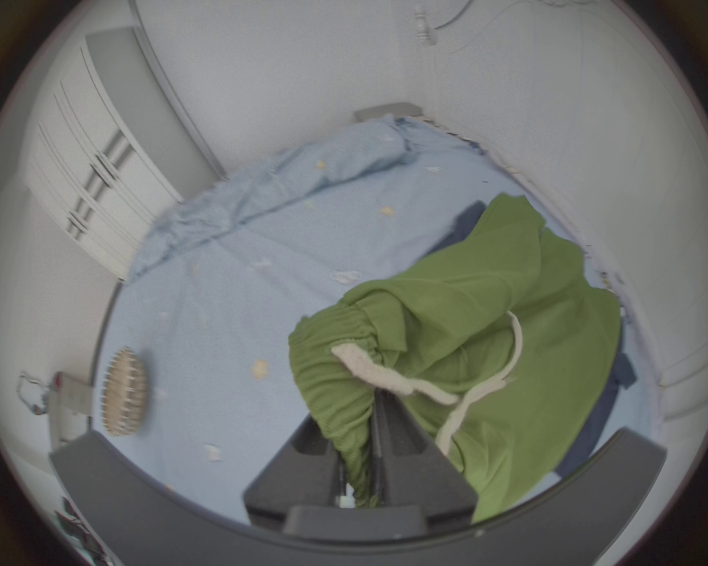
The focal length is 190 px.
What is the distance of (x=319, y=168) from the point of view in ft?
1.703

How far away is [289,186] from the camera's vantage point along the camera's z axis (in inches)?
20.98

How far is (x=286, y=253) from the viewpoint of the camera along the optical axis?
1.405 feet

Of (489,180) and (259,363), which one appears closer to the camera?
(259,363)

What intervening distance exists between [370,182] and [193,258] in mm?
640

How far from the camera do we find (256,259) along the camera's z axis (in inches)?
17.55

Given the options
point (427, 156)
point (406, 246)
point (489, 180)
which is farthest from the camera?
point (427, 156)

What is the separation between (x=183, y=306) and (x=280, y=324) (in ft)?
1.199

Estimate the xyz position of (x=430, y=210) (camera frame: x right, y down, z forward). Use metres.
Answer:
(0.173, -0.166, 0.403)

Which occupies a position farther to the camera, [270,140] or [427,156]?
[270,140]

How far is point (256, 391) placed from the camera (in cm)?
27.9

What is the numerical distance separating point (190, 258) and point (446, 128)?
3.780 ft

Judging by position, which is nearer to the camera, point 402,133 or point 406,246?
point 406,246

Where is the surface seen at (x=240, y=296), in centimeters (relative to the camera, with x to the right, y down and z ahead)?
(-25.7, 3.1, 39.5)

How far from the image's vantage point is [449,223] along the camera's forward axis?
0.371 meters

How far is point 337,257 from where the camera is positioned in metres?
0.388

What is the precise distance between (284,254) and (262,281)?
0.262 ft

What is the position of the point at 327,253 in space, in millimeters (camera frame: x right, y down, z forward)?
(-57, -63, 400)

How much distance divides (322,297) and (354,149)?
47.2cm

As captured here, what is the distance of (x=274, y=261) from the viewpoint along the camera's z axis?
1.391 feet

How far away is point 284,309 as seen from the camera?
1.152ft

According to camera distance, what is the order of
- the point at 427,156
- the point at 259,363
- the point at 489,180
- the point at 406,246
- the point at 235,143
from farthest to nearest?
1. the point at 235,143
2. the point at 427,156
3. the point at 489,180
4. the point at 406,246
5. the point at 259,363

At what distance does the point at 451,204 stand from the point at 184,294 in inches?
30.28
